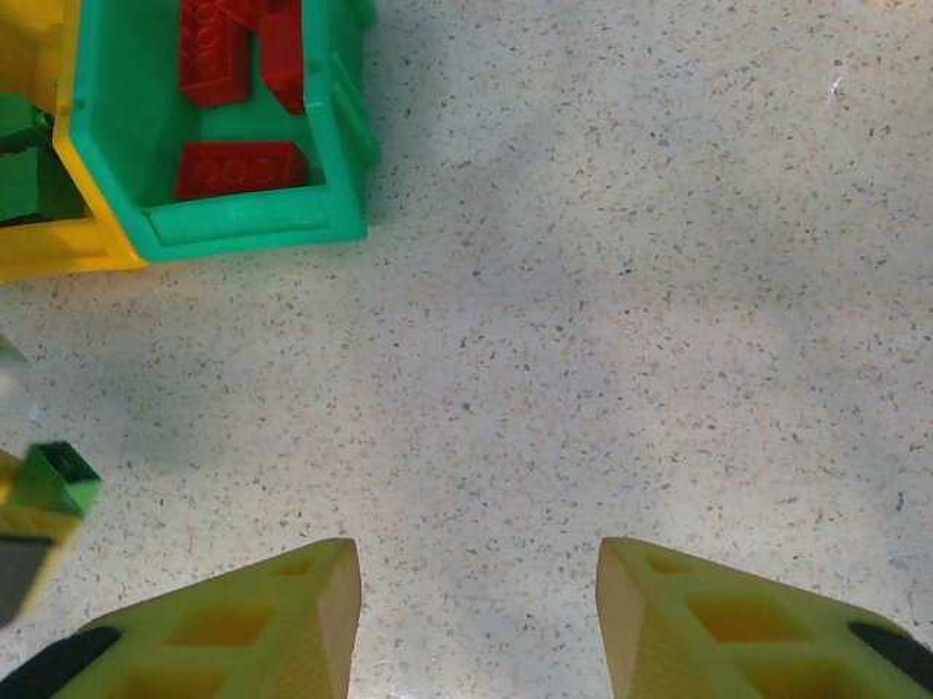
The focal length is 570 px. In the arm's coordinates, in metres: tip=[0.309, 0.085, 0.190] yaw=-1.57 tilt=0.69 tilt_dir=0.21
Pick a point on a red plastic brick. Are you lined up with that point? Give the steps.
Red plastic brick: at (215, 168)
Spot straight below the gripper: (542, 509)
Gap right in the image ≈ -0.164 m
Gap up in the image ≈ 0.176 m
Image right, in the arm's axes = (cos(yaw), sin(yaw)) = (cos(-1.57), sin(-1.57)) = (0.001, -1.000)
Image up, in the arm's axes = (-sin(yaw), cos(yaw)) = (1.000, 0.001)
Move = gap right × image right + gap up × image up = -0.164 × (0.001, -1.000) + 0.176 × (1.000, 0.001) = (0.176, 0.164) m
Target = tip + move = (0.309, 0.085) + (0.176, 0.164) = (0.485, 0.249) m
Length of the move = √(0.176² + 0.164²) = 0.241 m
Lined up (within 0.02 m)? 0.241 ≥ 0.02, so no
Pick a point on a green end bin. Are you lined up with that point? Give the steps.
Green end bin: at (134, 123)
Spot straight below the gripper: (542, 509)
Gap right in the image ≈ -0.189 m
Gap up in the image ≈ 0.187 m
Image right, in the arm's axes = (cos(yaw), sin(yaw)) = (cos(-1.57), sin(-1.57)) = (0.001, -1.000)
Image up, in the arm's axes = (-sin(yaw), cos(yaw)) = (1.000, 0.001)
Move = gap right × image right + gap up × image up = -0.189 × (0.001, -1.000) + 0.187 × (1.000, 0.001) = (0.187, 0.189) m
Target = tip + move = (0.309, 0.085) + (0.187, 0.189) = (0.496, 0.274) m
Length of the move = √(0.187² + 0.189²) = 0.266 m
Lined up (within 0.02 m)? 0.266 ≥ 0.02, so no
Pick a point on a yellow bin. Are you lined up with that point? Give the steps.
Yellow bin: at (37, 28)
Spot straight below the gripper: (542, 509)
Gap right in the image ≈ -0.302 m
Gap up in the image ≈ 0.293 m
Image right, in the arm's axes = (cos(yaw), sin(yaw)) = (cos(-1.57), sin(-1.57)) = (0.001, -1.000)
Image up, in the arm's axes = (-sin(yaw), cos(yaw)) = (1.000, 0.001)
Move = gap right × image right + gap up × image up = -0.302 × (0.001, -1.000) + 0.293 × (1.000, 0.001) = (0.293, 0.302) m
Target = tip + move = (0.309, 0.085) + (0.293, 0.302) = (0.602, 0.387) m
Length of the move = √(0.293² + 0.302²) = 0.421 m
Lined up (within 0.02 m)? 0.421 ≥ 0.02, so no
